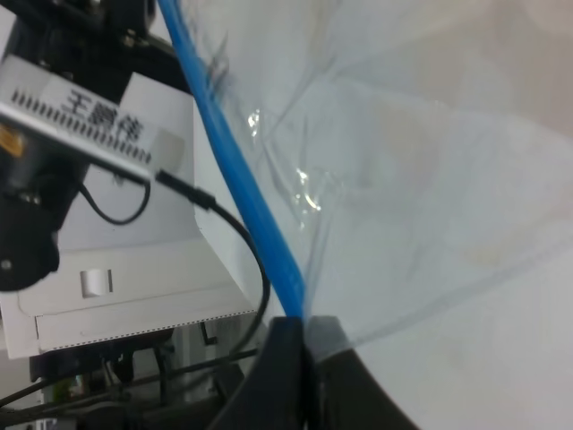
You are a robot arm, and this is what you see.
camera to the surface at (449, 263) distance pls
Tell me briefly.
The surface at (449, 263) sits about 11.9 in away.

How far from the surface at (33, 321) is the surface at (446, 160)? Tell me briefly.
Roughly 48.3 in.

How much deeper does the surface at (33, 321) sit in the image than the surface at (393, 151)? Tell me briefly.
About 37.3 in further away.

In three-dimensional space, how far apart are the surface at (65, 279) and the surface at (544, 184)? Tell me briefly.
It comes to 45.9 in.

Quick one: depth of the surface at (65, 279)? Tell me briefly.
I'd estimate 48.2 in.

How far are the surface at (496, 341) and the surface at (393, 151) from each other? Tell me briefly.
I get 4.9 in.

